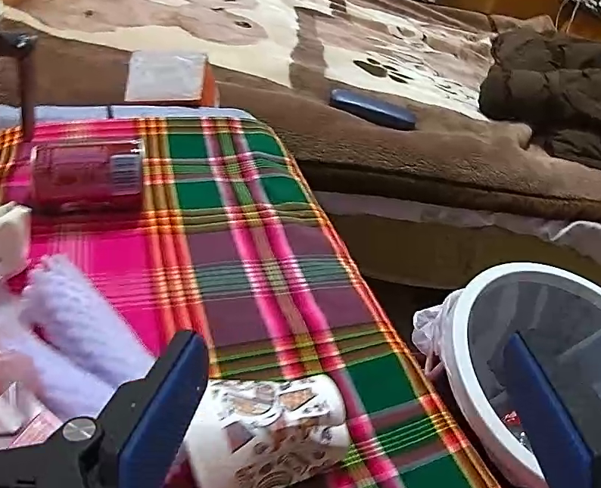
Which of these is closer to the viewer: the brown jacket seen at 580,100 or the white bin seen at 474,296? The white bin
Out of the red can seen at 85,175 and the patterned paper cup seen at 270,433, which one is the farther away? The red can
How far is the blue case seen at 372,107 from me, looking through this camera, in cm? 73.6 centimetres
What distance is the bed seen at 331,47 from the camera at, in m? 0.981 metres
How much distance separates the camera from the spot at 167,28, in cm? 82.3 centimetres
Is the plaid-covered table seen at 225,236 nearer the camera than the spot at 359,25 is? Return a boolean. True
